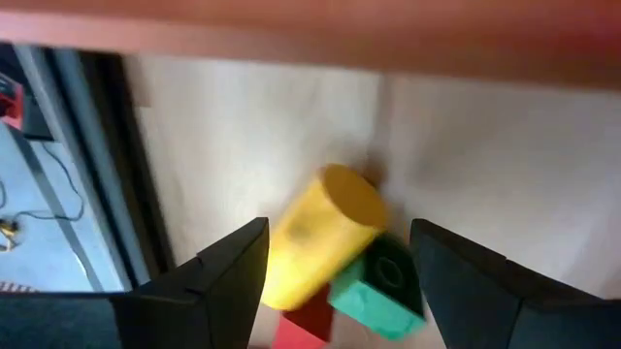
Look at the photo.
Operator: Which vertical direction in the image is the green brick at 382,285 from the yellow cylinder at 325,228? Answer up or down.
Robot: down
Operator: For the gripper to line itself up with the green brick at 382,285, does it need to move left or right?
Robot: right
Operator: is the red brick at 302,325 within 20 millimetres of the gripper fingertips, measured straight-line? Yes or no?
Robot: no
